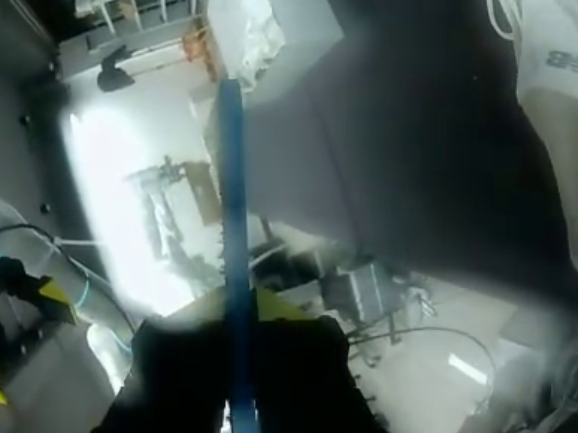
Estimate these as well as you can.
nearer of pixel (327,18) and pixel (33,55): Pixel (327,18).
pixel (212,63) depth from viewpoint: 174 inches.
dist pixel (33,55) to pixel (148,202): 158 inches.
3D dist pixel (459,257) to pixel (426,167): 5 inches.
pixel (426,167) camera depth: 15 inches.
far object pixel (342,142) vs pixel (459,257): Pixel (342,142).
estimated depth of pixel (148,202): 62 inches.
distance pixel (342,142) to pixel (327,18): 9 inches.
